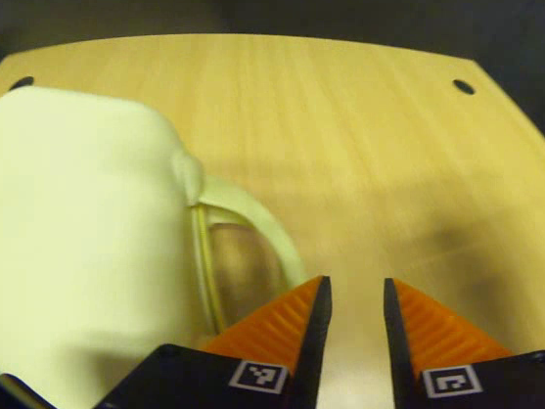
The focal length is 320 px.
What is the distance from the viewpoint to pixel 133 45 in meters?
0.46

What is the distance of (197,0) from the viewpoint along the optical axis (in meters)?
0.39

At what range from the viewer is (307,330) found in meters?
0.10

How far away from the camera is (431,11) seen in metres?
0.42

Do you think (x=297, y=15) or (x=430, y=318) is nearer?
(x=430, y=318)

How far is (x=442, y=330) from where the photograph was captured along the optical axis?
0.300 feet

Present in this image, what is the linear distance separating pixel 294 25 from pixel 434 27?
0.28 meters

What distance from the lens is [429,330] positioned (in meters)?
0.09

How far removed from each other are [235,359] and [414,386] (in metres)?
0.05

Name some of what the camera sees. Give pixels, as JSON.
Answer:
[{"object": "suitcase", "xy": [64, 240]}, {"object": "table", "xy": [363, 132]}]

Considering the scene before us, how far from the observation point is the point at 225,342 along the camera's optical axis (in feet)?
0.32

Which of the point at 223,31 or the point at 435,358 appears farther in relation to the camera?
the point at 223,31

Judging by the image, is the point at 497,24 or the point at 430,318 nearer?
the point at 430,318

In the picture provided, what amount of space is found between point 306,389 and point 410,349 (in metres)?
0.04

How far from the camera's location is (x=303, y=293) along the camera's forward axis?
0.427 feet

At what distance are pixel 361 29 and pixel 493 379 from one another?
598 millimetres

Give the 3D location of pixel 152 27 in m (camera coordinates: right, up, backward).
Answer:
(-0.234, 0.320, -0.434)

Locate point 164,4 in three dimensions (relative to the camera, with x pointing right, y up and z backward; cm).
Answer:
(-20.1, 33.6, -38.3)
